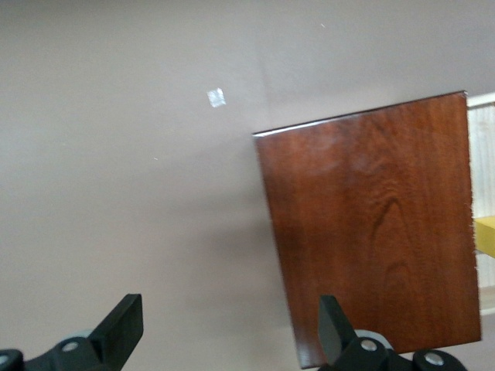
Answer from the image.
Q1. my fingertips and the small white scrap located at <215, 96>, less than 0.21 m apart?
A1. nope

